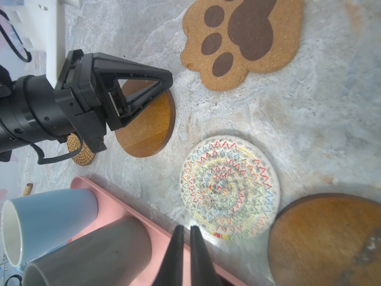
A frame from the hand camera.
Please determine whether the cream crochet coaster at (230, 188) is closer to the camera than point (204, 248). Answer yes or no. no
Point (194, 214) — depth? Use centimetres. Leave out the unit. 18.8
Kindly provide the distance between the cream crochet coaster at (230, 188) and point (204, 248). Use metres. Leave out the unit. 0.101
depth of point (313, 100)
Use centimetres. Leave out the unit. 14.0
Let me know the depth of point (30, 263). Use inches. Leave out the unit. 5.9
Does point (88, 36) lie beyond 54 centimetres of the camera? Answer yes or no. no
